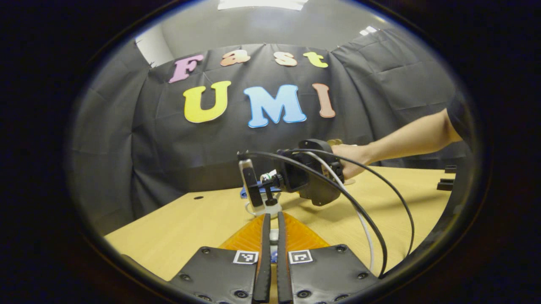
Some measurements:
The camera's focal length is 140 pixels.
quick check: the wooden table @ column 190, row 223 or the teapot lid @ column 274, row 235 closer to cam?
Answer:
The teapot lid.
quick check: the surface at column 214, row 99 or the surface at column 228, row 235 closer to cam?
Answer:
The surface at column 228, row 235.
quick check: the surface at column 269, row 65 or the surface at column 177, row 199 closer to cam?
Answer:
The surface at column 177, row 199.
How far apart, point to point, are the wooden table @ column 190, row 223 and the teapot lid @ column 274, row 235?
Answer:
Around 40.2 centimetres.
